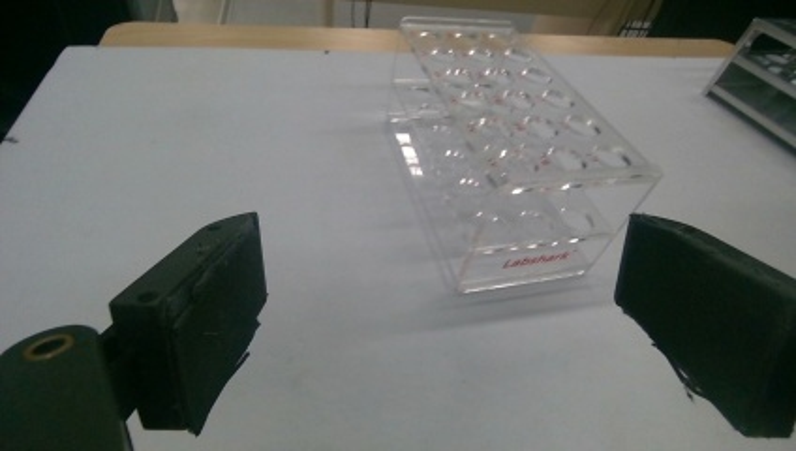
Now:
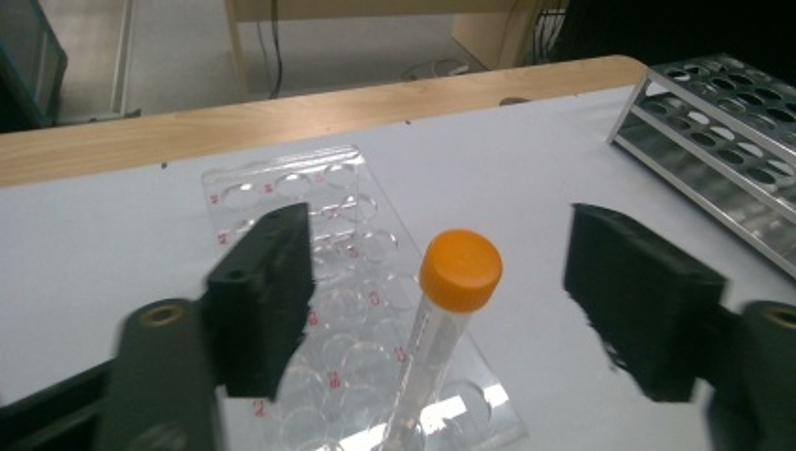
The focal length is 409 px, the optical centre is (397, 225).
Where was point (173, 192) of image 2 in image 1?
[336, 69]
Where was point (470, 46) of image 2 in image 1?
hidden
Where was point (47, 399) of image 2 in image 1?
on the gripper
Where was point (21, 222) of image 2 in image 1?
[228, 70]
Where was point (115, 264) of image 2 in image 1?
[299, 104]
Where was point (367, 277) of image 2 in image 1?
[530, 91]
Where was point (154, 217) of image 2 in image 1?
[324, 81]
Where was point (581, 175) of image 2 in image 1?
[676, 112]
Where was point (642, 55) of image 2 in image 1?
hidden
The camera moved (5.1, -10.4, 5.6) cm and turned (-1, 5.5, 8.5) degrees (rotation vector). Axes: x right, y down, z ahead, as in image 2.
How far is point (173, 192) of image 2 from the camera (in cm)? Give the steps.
Same point in image 1: (336, 69)
Lens distortion: small
Without the rotation = (336, 69) rotated by (1, -5.5, -8.5) degrees = (271, 71)
Disparity in y = 71 - 192 = -121 px
Pixels from centre = 71 - 225 = -154 px
Depth = (focal length * move down - pixels from centre * move ahead) / disparity = (409 * (-10.4) - (-154) * 5.6) / (-121) = (-4253.6 - (-862.4)) / (-121) = -3391.2 / (-121) = 28.0 cm
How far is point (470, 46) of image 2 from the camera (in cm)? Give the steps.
Same point in image 1: hidden, so can't triangulate
Estimated depth ≈ 206.4 cm
